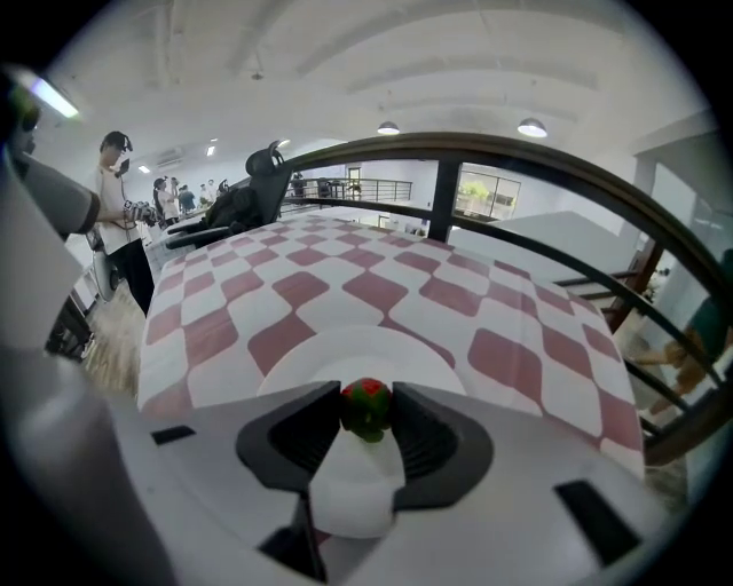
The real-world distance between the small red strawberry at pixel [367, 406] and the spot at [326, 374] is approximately fifty millimetres.
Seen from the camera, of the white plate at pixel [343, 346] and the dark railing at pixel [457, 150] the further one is the dark railing.
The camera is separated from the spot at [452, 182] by three hundred ninety millimetres.
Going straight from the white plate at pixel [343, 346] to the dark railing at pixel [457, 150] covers five hundred eight millimetres.
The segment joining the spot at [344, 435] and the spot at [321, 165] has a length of eight hundred eighty-six millimetres.
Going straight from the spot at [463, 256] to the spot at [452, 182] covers two hundred twenty-eight millimetres.
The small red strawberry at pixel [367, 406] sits eighty-nine millimetres from the camera.
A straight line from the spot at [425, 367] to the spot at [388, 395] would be fifty-one millimetres long.
